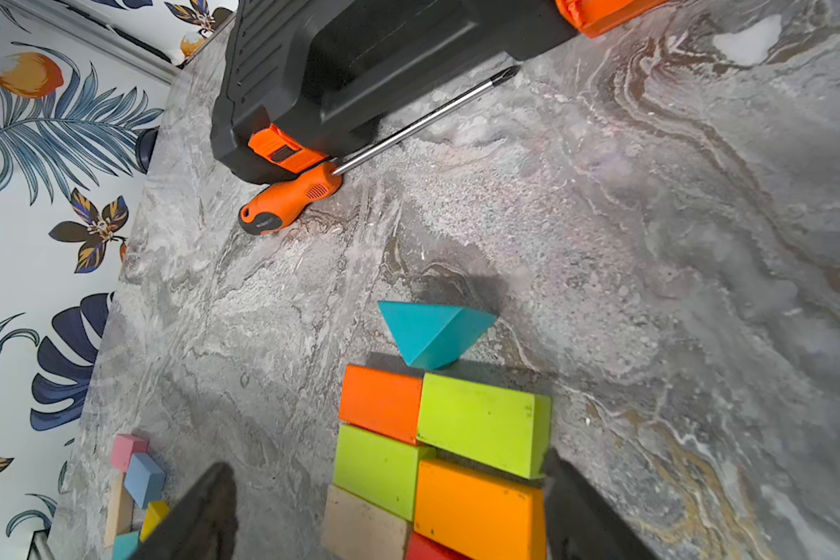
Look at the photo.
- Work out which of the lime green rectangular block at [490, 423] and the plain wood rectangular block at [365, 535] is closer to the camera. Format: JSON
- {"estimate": "lime green rectangular block"}
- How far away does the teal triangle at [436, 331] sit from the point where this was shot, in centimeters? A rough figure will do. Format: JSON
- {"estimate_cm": 21}
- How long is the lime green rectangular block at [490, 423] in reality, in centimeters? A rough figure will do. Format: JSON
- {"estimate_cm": 6}
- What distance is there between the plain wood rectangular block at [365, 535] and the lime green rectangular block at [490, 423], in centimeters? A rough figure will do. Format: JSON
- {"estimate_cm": 9}
